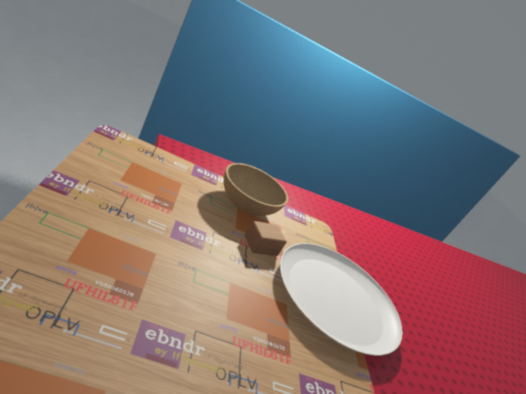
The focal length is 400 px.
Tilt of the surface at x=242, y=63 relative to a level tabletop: 90 degrees
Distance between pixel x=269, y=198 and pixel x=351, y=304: 20.0 centimetres
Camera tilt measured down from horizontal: 26 degrees
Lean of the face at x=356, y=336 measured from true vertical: 90 degrees
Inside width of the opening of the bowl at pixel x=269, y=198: 9.6 centimetres
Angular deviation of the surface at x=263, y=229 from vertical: 89 degrees
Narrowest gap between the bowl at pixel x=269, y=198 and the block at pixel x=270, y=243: 2.2 centimetres
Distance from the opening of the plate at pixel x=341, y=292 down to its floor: 1.2 centimetres
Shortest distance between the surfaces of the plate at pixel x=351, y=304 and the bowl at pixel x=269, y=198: 5.4 centimetres
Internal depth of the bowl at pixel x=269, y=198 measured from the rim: 4.0 centimetres
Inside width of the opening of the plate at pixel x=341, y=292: 17.6 centimetres
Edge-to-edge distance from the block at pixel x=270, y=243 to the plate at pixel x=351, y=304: 0.4 centimetres
